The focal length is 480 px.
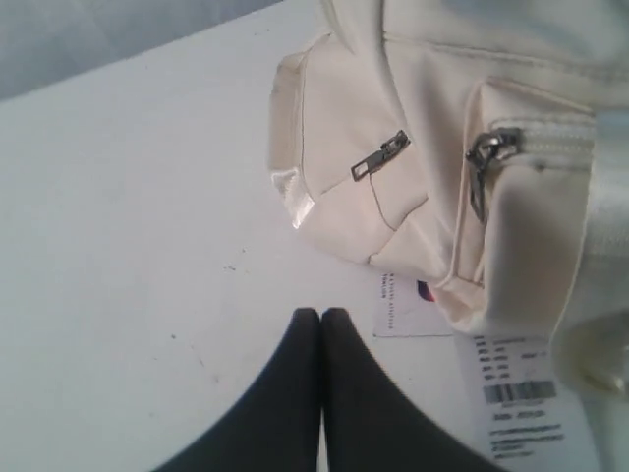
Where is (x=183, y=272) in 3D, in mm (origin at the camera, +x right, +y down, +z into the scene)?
(-82, 37, 305)

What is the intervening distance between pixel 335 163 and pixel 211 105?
24.8 centimetres

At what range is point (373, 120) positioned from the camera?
25.8 cm

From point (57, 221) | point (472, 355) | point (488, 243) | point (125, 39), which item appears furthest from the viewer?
point (125, 39)

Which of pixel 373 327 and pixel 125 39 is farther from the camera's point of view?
pixel 125 39

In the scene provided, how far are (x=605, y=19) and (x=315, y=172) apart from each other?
0.540 ft

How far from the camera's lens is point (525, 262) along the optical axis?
0.510 ft

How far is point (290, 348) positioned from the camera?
94mm

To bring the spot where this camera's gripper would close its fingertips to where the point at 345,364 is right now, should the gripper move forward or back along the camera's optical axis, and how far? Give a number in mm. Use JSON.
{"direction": "back", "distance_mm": 31}

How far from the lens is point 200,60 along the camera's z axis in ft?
1.871

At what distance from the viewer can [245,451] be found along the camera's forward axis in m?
0.063

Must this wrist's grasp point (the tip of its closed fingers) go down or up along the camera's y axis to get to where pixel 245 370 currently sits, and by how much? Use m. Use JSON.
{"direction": "down", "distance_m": 0.045}

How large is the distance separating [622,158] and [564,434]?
117mm

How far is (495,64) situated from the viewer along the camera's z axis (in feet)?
0.472

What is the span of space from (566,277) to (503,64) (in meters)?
0.068

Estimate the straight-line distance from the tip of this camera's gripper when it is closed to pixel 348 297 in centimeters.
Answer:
14.0

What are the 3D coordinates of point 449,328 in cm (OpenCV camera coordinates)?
(6.4, 5.4, 22.9)

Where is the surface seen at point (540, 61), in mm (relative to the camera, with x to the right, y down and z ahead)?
(64, -43, 139)

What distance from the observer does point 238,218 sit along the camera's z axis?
0.332m

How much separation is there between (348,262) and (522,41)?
0.162 m

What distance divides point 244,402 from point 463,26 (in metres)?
0.123

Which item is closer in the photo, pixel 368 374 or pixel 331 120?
pixel 368 374

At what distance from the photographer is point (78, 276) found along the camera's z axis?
0.327 meters

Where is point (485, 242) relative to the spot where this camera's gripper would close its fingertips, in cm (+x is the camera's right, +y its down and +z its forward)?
(5.4, -2.3, 3.8)

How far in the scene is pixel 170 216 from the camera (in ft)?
1.158

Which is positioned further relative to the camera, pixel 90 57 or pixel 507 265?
pixel 90 57

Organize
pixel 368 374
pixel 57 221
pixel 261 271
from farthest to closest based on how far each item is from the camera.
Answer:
pixel 57 221 > pixel 261 271 > pixel 368 374
